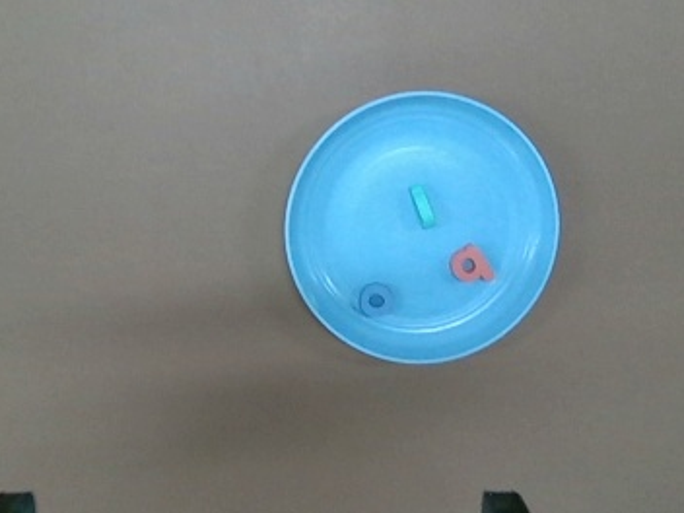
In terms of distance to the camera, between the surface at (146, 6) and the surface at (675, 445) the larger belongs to the surface at (675, 445).
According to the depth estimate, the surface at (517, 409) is 59.9 cm from the camera.
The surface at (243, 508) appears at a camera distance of 60.0 cm.
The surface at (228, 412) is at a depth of 58.6 cm.
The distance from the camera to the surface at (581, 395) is 59.9 cm.
